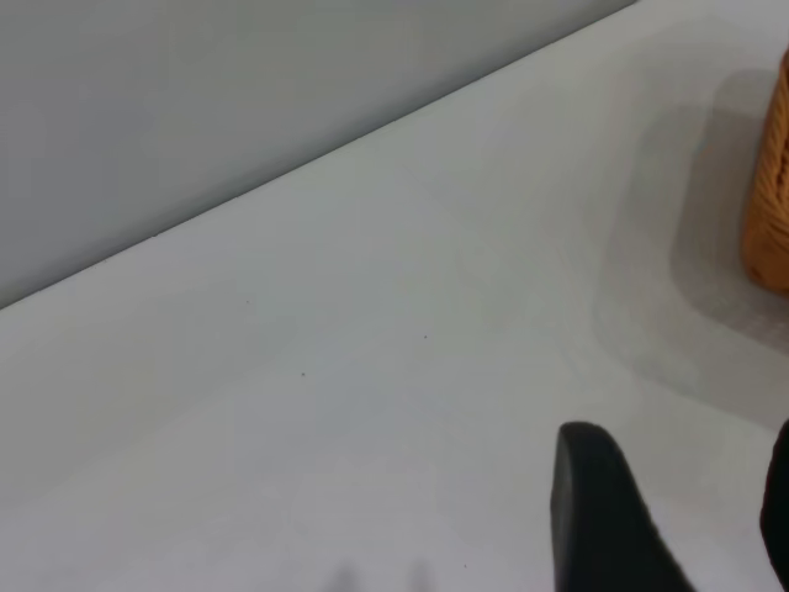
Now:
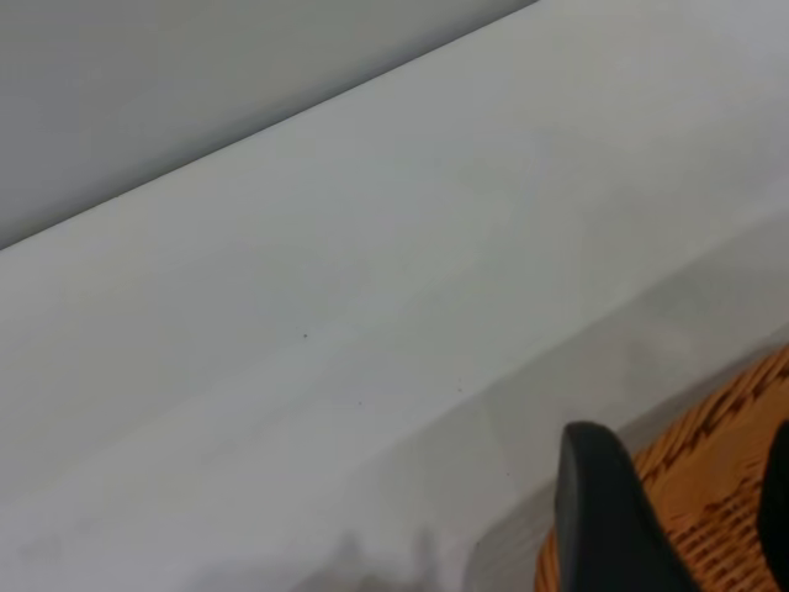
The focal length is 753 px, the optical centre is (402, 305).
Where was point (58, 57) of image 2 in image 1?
[77, 119]
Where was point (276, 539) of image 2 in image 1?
[280, 563]
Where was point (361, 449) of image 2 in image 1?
[359, 477]
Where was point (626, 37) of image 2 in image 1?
[603, 87]
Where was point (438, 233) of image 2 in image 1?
[429, 273]
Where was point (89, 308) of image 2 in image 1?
[104, 349]
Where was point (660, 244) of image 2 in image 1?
[636, 281]
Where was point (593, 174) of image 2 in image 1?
[573, 215]
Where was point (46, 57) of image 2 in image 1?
[66, 119]
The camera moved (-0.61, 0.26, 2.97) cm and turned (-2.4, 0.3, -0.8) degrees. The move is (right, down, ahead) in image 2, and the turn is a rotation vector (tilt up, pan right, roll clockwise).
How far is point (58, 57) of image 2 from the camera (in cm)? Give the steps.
Match in image 1: (77, 119)
Lens distortion: small
Corrected for the turn = (77, 119) rotated by (2.4, -0.3, 0.8) degrees = (71, 80)
Disparity in y = 80 - 57 = 23 px
Pixels from centre = 80 - 305 = -225 px
Depth = (focal length × move down - pixels from centre × move ahead) / disparity = (753 × 0.26 - (-225) × 2.97) / 23 = (195.78 - (-668.25)) / 23 = 864.03 / 23 = 37.6 cm
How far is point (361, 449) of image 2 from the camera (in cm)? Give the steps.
Match in image 1: (359, 477)
Lens distortion: small
Corrected for the turn = (359, 477) rotated by (2.4, -0.3, 0.8) degrees = (353, 444)
Disparity in x = 353 - 361 = -8 px, too small to triangulate
Estimated depth ≈ 38.0 cm
